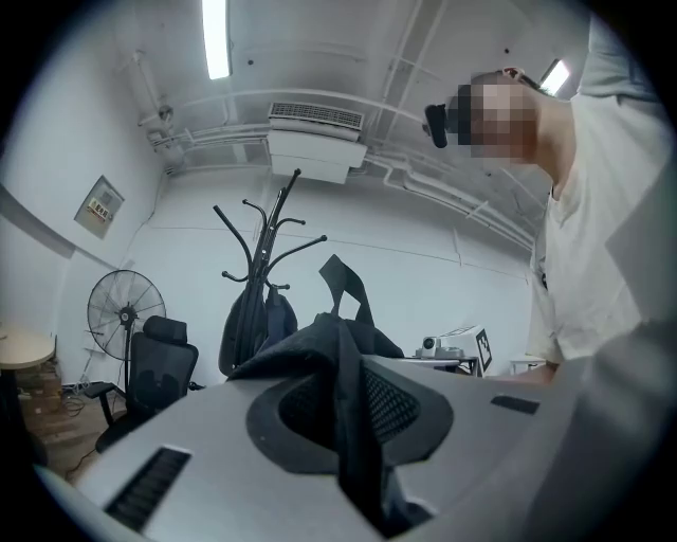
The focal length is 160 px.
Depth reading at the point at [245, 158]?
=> 1.66 m.
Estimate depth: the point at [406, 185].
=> 1.61 m.
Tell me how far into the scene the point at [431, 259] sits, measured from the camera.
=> 1.84 m.
